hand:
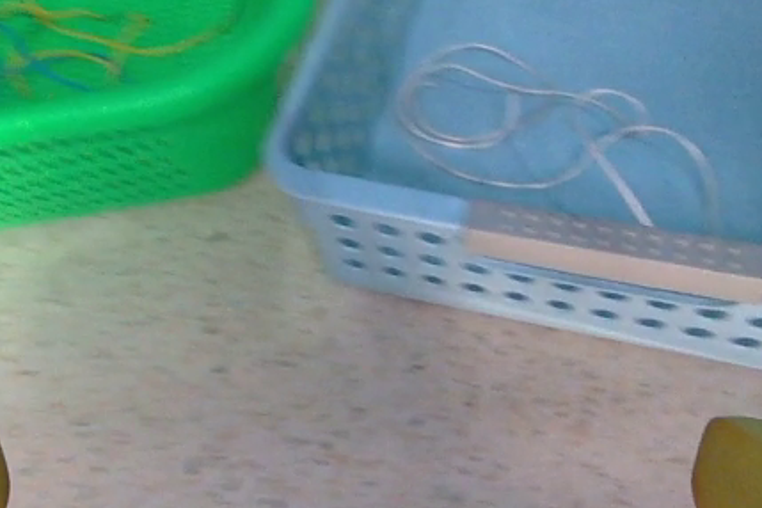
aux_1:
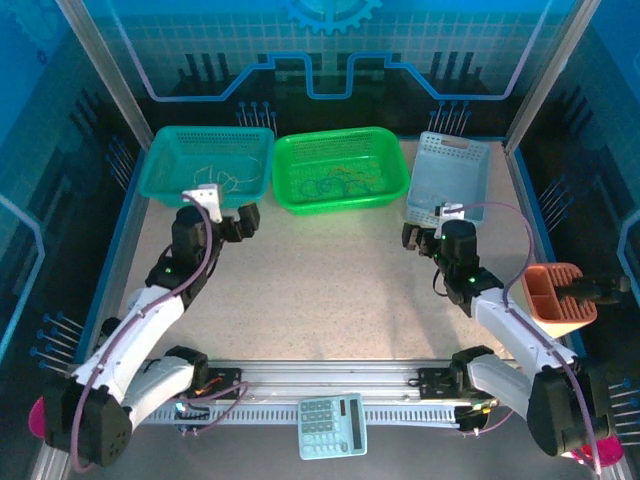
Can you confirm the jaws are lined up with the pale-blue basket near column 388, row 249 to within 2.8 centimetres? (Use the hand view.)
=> Nope
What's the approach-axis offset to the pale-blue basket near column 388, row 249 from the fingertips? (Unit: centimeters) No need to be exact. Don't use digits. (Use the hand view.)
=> Fourteen centimetres
